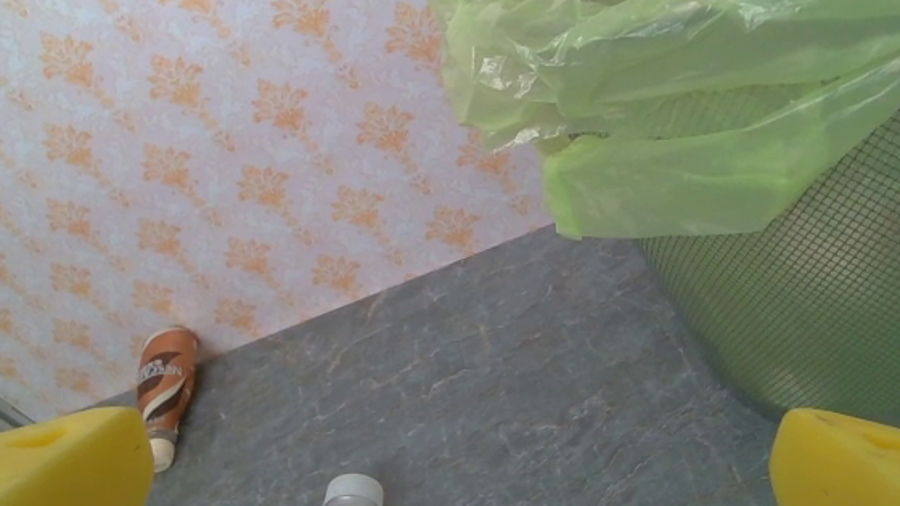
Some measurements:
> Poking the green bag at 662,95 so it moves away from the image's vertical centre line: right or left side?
left
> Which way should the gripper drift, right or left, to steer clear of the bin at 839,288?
left
